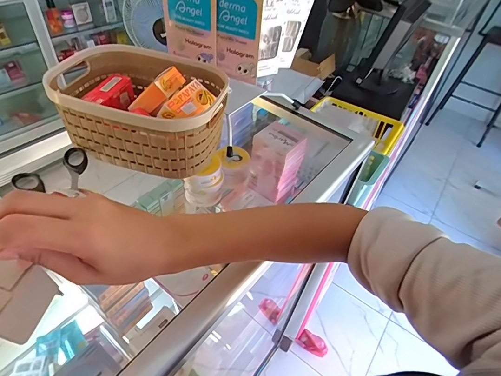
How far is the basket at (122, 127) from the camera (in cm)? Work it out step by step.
Opposite edges: (41, 81), (222, 126)
Actual span ≈ 25.9 cm
Apparent span = √((222 - 41)² + (126 - 81)²) = 187 px
Focal length ≈ 320 px
Depth = focal length × actual span / apparent span = 320 × 25.9 / 187 = 44.3 cm
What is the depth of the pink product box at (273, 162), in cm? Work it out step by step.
Opposite edges: (286, 125), (263, 197)
Actual span ≈ 15.1 cm
Apparent span = √((286 - 263)² + (197 - 125)²) = 76 px
Depth = focal length × actual span / apparent span = 320 × 15.1 / 76 = 63.6 cm
